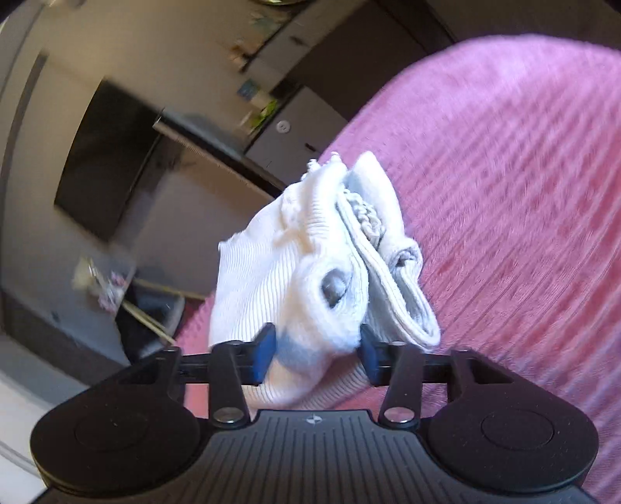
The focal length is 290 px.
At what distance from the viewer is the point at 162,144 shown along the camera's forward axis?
1.445m

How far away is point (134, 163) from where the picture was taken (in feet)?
4.584

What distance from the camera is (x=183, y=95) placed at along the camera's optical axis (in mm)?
1247

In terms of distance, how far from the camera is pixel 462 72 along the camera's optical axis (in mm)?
229

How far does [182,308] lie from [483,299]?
2034 mm

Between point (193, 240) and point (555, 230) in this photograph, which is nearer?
point (555, 230)

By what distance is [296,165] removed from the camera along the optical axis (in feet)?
4.017

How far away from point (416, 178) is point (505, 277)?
112 mm

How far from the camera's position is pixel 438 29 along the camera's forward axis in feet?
3.285

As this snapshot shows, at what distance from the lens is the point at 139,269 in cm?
186.7

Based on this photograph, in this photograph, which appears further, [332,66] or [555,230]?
[332,66]

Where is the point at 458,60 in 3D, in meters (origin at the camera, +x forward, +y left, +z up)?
(0.248, -0.171, 0.241)

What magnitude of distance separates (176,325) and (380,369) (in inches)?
80.21

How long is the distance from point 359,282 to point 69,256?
8.104 feet

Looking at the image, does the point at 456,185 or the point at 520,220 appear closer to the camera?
the point at 520,220

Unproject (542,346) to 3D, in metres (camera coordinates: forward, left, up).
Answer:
(0.098, -0.104, -0.037)

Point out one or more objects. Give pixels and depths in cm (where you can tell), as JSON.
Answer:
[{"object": "dark screen", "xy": [104, 171], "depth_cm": 137.5}, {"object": "garment", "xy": [310, 271]}]

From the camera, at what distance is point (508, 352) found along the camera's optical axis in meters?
0.111
